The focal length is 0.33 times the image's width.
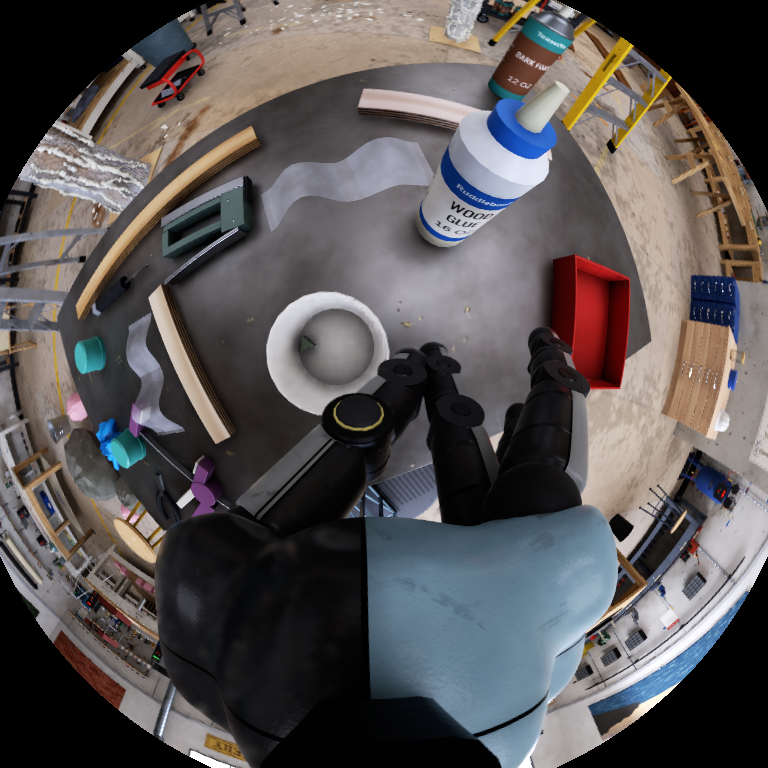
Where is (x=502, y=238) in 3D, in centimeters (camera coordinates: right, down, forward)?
(15.6, -19.1, 27.0)

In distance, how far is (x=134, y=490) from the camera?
1.159 ft

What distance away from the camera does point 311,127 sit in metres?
0.21

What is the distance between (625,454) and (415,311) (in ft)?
8.32

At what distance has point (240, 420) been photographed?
318 millimetres

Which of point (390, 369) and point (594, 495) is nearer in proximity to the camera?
point (390, 369)

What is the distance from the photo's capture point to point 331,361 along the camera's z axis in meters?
0.30

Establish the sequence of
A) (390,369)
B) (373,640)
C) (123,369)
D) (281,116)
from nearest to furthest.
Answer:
(373,640)
(390,369)
(281,116)
(123,369)

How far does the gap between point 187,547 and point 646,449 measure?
312.1cm

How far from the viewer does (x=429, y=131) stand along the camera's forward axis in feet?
0.73

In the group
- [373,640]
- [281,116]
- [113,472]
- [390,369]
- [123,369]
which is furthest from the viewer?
[113,472]

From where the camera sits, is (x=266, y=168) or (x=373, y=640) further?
(x=266, y=168)

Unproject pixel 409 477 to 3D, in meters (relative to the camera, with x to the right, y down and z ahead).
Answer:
(0.106, 0.388, 1.001)

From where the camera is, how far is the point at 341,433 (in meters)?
0.09

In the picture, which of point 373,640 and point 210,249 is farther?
point 210,249

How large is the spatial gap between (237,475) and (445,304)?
1.301 ft

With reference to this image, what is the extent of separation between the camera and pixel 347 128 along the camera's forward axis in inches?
8.59

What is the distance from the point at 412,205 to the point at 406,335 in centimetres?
16.7

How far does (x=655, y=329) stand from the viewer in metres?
1.19

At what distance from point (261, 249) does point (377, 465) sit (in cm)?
30.0

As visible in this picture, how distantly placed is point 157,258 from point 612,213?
77.8 centimetres

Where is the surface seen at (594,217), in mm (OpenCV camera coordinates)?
(356, -281, 255)

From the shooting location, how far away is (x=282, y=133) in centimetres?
21.2
